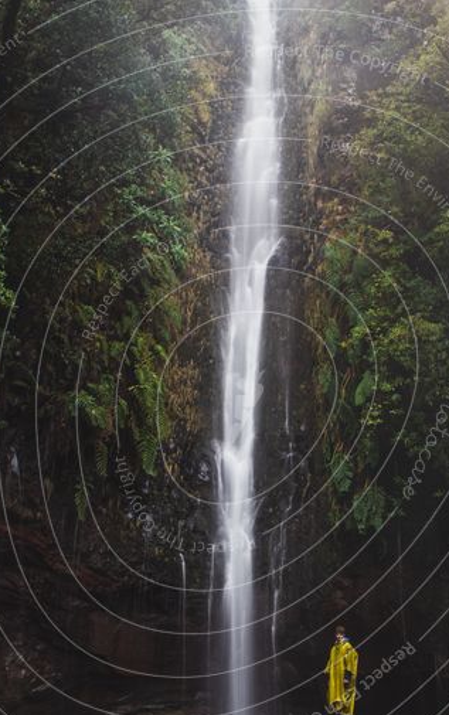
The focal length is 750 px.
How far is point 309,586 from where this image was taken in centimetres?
1274

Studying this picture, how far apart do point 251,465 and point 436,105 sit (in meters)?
6.82

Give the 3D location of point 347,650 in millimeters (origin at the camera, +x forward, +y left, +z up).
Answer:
(10119, -1728, -4106)

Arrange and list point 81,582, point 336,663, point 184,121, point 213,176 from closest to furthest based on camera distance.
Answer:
point 336,663 < point 81,582 < point 184,121 < point 213,176

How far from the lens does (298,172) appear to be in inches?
686

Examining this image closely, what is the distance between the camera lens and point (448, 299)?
442 inches

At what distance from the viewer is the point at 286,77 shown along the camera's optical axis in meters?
19.9

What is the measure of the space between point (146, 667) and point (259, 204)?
10233 millimetres

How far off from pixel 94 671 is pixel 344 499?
509 cm

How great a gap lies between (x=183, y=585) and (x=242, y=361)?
4507mm

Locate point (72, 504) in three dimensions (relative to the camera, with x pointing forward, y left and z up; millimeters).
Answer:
(12192, 2480, -2417)

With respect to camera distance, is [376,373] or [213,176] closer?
[376,373]

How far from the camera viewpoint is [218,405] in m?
14.4

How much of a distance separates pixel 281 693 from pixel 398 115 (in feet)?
32.5

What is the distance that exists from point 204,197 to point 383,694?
1076 centimetres

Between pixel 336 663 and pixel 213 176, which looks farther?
pixel 213 176

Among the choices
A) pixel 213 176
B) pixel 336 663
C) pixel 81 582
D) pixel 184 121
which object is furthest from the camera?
pixel 213 176

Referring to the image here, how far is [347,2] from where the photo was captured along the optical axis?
18339 millimetres

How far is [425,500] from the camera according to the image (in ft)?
37.2

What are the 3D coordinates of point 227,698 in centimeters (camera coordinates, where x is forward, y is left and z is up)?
(1227, -4, -581)

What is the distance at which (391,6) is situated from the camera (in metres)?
16.3

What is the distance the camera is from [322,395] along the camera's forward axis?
1363 cm

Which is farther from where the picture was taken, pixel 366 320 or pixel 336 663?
pixel 366 320
